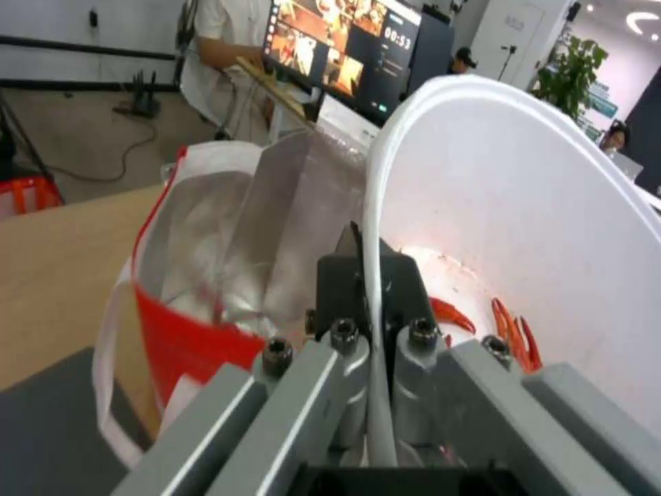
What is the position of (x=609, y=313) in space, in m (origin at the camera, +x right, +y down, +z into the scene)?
(0.174, 0.029, 0.204)

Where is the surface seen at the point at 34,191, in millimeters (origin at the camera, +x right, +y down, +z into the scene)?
(-1154, -174, 1312)

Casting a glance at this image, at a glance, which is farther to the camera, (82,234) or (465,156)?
(82,234)

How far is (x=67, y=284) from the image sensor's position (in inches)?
20.81

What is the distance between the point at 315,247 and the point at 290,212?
5.4cm

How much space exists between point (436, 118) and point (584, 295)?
0.433ft

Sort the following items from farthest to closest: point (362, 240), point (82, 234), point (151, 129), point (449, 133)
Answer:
1. point (151, 129)
2. point (82, 234)
3. point (449, 133)
4. point (362, 240)

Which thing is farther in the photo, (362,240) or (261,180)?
(261,180)

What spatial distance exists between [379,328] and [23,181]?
1.690 m

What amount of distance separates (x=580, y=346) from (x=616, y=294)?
32mm

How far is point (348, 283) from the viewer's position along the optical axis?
4.64 inches

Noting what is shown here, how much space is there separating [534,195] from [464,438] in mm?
180

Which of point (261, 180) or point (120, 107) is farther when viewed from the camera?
point (120, 107)

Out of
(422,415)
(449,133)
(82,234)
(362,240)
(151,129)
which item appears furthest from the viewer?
(151,129)

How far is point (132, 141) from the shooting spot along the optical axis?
2.366 metres

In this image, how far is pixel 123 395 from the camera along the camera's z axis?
0.453 meters

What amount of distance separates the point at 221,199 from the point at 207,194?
23mm

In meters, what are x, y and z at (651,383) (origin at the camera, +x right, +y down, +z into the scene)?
(0.185, 0.057, 0.188)

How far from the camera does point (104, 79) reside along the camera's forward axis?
261.3 cm

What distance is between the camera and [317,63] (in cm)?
138.6

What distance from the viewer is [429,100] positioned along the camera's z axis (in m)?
0.174

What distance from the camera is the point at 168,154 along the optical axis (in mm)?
2427

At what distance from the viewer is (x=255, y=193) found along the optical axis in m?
0.423
